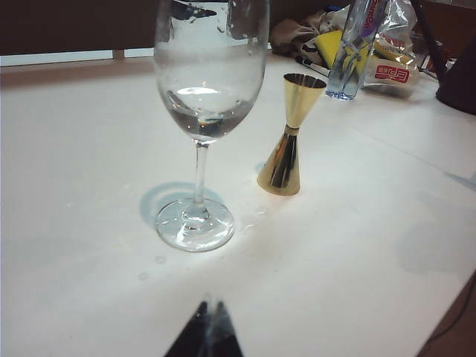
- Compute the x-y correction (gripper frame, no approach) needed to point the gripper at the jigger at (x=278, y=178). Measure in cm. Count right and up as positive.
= (4.5, -10.3)
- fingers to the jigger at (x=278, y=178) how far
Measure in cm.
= 29.0
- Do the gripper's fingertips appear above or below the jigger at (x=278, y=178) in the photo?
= below
